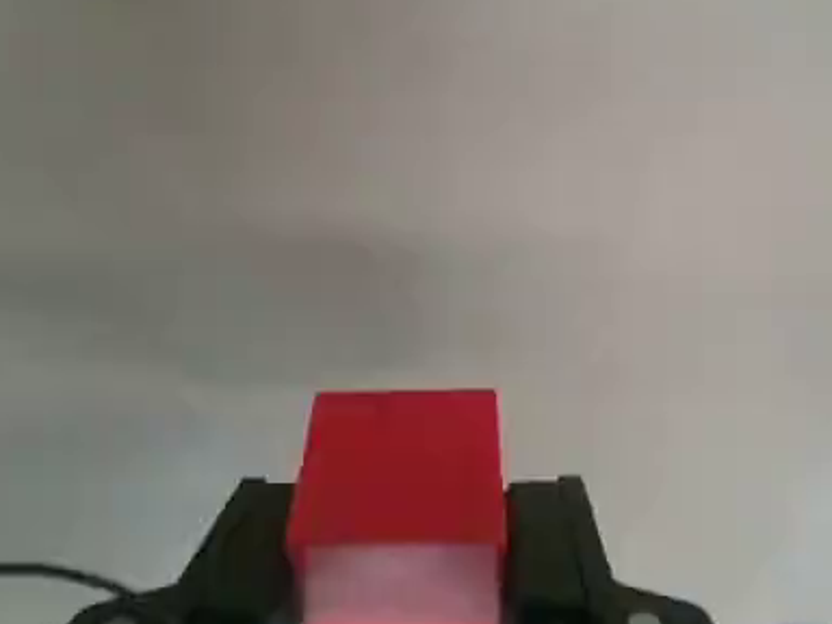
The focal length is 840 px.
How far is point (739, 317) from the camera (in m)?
0.25
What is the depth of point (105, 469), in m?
0.24
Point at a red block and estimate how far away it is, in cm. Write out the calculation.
Pixel: (399, 516)
Edges: (289, 527), (503, 527)
Size in pixels = 503 - 289 = 214 px
Physical size ~ 3.1 cm
Distance = focal length * physical size / size in pixels = 840 * 3.1 / 214 = 12.2 cm
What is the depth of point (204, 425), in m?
0.24
